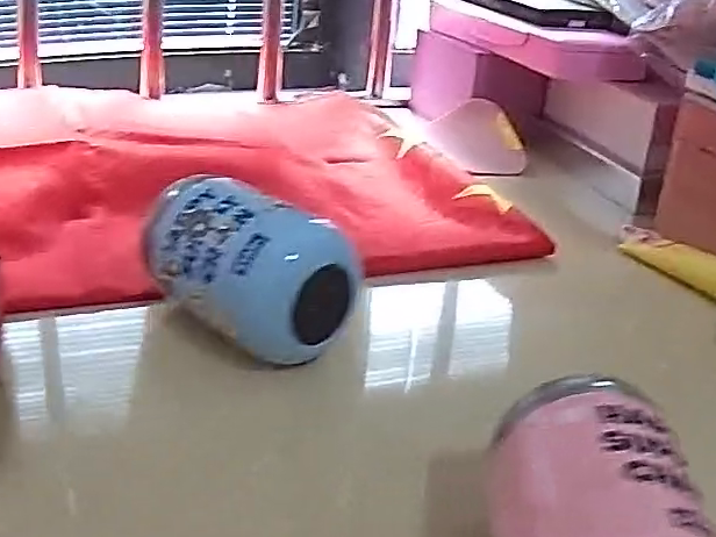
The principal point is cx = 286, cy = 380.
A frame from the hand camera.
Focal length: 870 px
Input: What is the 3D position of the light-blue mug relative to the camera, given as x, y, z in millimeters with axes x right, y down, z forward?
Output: -10, -48, 447
